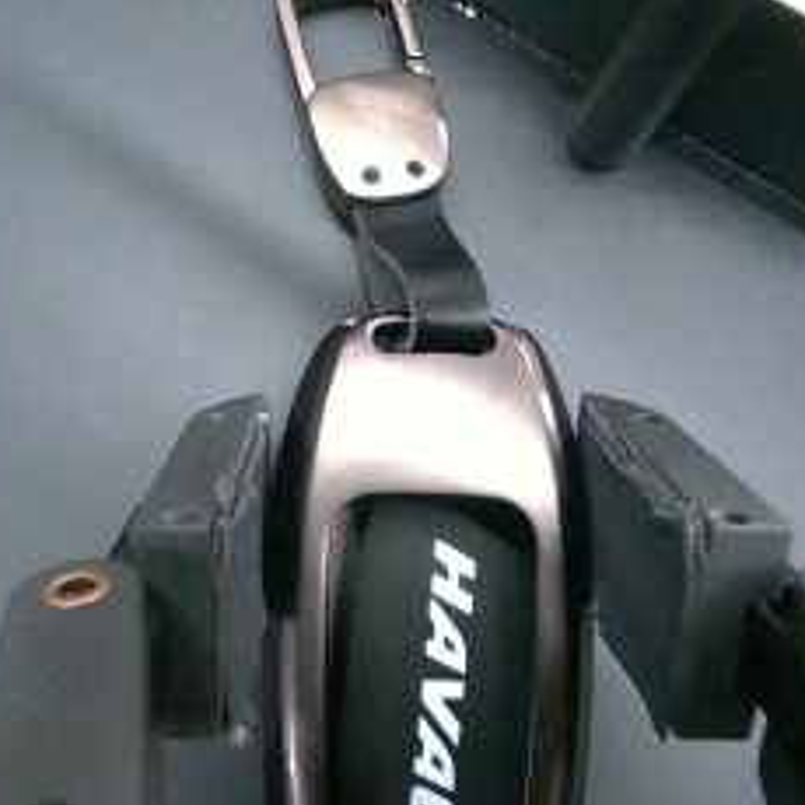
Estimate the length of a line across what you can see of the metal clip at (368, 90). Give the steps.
Physical span ≈ 2.0 cm
Edges: (305, 107), (427, 75)
Apparent span = sqrt((427 - 305)^2 + (107 - 75)^2) = 126 px
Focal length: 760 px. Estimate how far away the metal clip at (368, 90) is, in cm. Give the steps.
Depth = focal length * physical span / apparent span = 760 * 2.0 / 126 = 12.1 cm
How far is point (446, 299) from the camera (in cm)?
9.0
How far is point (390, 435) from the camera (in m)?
0.086
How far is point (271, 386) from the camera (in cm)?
11.7
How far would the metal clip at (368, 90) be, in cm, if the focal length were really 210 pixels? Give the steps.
Depth = focal length * physical span / apparent span = 210 * 2.0 / 126 = 3.3 cm
